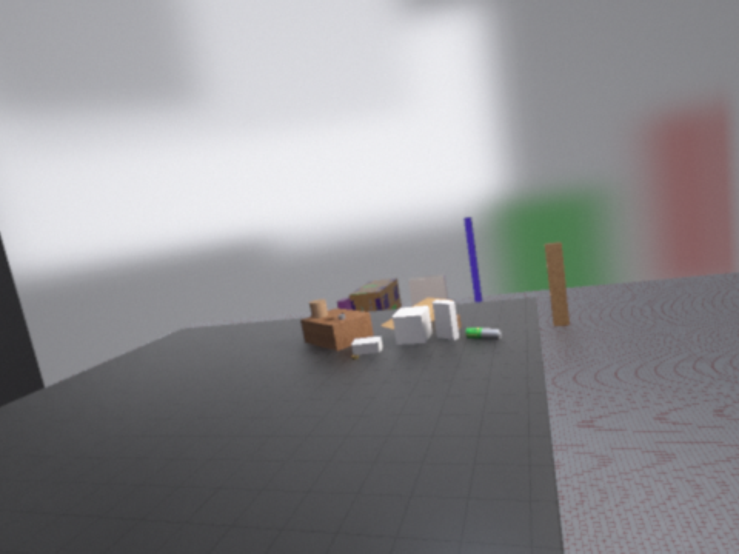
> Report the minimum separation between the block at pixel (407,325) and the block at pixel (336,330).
7.7 centimeters
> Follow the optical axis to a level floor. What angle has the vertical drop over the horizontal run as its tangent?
9°
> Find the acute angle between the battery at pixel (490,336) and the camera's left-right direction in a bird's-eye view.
35°
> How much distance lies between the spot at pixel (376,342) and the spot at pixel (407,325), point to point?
7.5 centimeters
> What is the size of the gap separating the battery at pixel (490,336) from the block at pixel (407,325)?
8.5 centimeters
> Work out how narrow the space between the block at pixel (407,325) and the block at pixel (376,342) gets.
3.1 centimeters
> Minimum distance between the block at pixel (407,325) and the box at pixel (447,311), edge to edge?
1.9 centimeters
